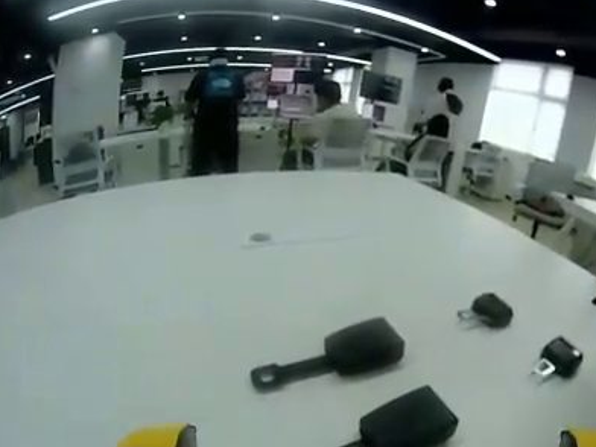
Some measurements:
Checking: how far is pixel 510,330 from my camera right now? Tell me briefly.
Answer:
0.349 metres.
Is it more than 0.54 metres from the camera to pixel 496,402? True or false?
Answer:
false
Work out how far pixel 228,78 is from pixel 496,402. Tell me briefly.
Answer:
Around 2.805 metres, point to point.
Is pixel 309,414 further back in the scene than pixel 199,158? True or false?
Answer:
false
